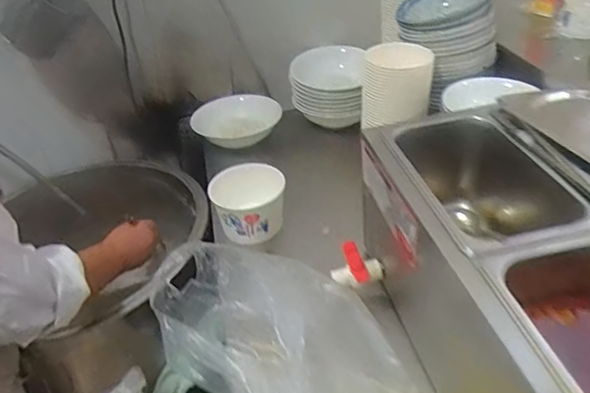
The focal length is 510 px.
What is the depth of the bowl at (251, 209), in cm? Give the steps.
Endpoints: (247, 162), (248, 246)
Physical size: about 14.5 cm
Apparent size = sqrt((248 - 247)^2 + (246 - 162)^2) = 84 px
Distance = focal length * physical size / apparent size = 510 * 14.5 / 84 = 88.0 cm
